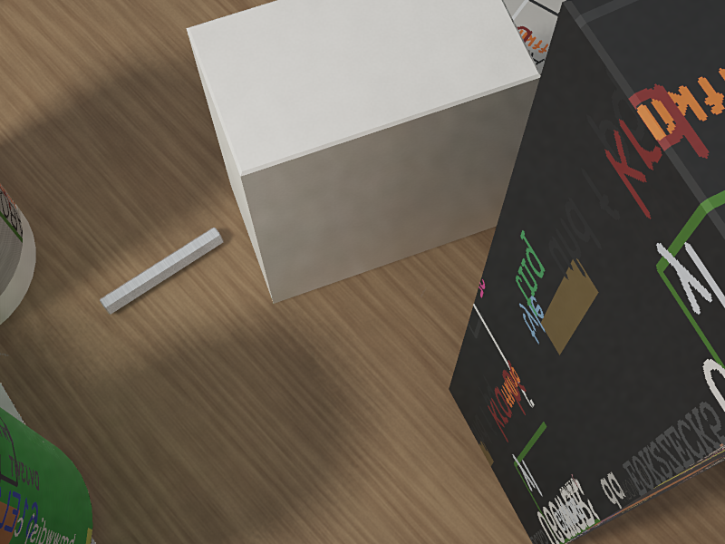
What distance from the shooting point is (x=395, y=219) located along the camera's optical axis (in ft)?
1.06

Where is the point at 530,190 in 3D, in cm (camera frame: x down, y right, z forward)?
(-1.5, 3.1, 18.6)

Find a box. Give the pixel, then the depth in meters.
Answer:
[364,127], 0.265 meters

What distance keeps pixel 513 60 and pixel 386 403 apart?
126mm

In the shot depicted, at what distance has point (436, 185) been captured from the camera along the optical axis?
12.23 inches

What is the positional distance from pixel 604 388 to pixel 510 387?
68 millimetres

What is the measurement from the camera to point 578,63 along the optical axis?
14.5 centimetres

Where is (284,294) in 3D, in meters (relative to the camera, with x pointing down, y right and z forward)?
(0.008, -0.027, 0.347)

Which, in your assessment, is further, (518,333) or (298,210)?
(298,210)

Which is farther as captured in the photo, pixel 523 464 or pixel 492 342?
pixel 523 464

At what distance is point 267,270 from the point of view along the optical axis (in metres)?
0.32

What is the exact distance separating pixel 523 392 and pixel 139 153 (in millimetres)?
189

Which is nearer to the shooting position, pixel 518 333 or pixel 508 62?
pixel 518 333

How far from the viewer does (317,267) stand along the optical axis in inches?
13.25

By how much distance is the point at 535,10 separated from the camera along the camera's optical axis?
396 millimetres

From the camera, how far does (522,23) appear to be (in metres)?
0.39

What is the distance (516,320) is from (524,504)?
0.10m

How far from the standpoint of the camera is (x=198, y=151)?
0.38 m
